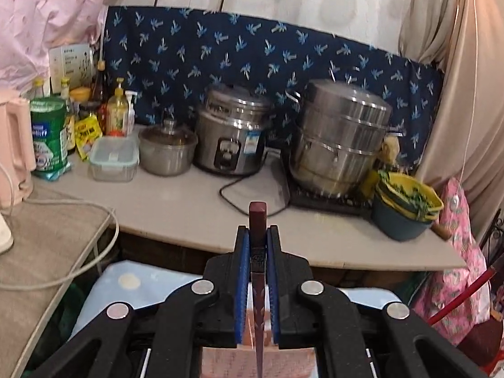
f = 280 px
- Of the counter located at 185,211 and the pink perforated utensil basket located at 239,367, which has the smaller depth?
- The pink perforated utensil basket
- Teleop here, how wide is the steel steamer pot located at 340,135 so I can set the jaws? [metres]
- 0.252 m
